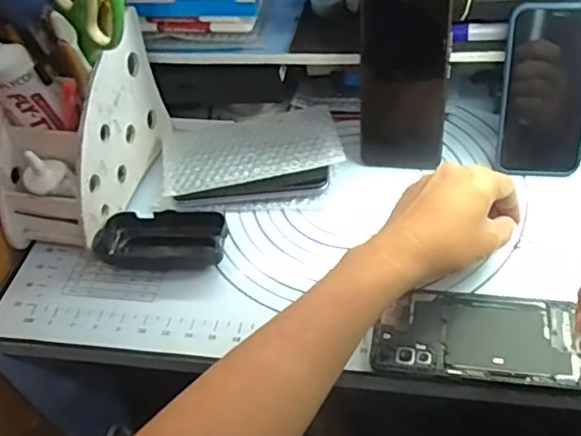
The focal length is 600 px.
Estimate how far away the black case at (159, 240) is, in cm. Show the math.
Edge pixels: (93, 239), (225, 239)
Real size ≈ 11.8 cm
Size in the image = 225 − 93 = 132 px
Distance from the camera = focal length × real size / size in the image = 600 × 11.8 / 132 = 53.6 cm
